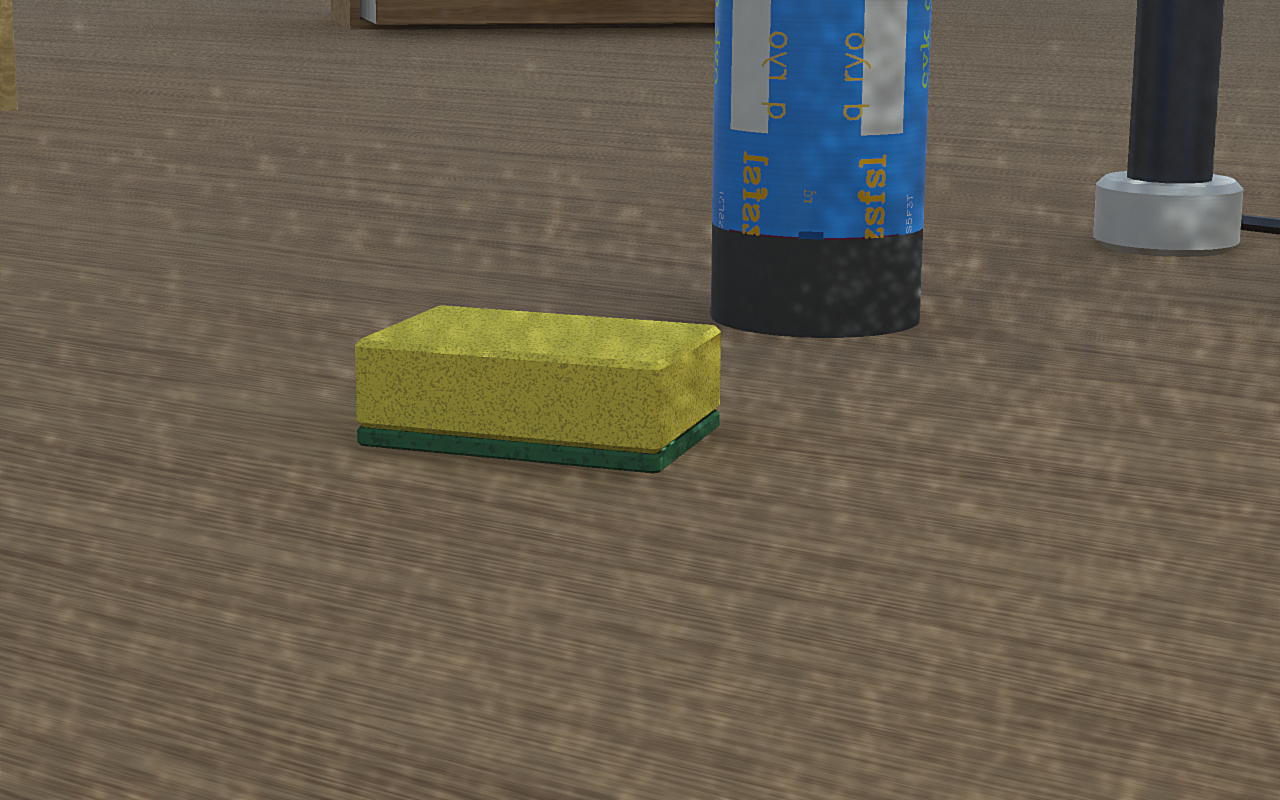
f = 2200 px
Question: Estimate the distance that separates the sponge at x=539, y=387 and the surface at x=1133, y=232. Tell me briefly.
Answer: It's about 19.8 in.

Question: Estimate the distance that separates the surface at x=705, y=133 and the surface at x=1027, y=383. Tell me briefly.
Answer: It's about 33.5 in.

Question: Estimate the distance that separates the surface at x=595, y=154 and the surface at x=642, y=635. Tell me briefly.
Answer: It's about 39.0 in.

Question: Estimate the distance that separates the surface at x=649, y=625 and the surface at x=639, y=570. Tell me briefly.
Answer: It's about 1.8 in.

